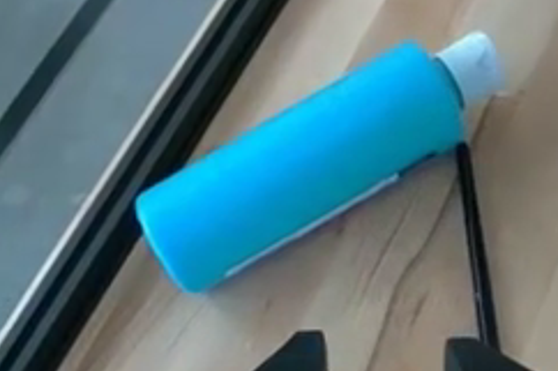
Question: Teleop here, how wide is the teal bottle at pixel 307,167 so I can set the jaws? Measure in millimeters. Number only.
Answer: 46

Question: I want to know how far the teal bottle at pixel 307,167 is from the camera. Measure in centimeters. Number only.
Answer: 30.0

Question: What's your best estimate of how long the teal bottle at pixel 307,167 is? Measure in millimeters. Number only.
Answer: 162

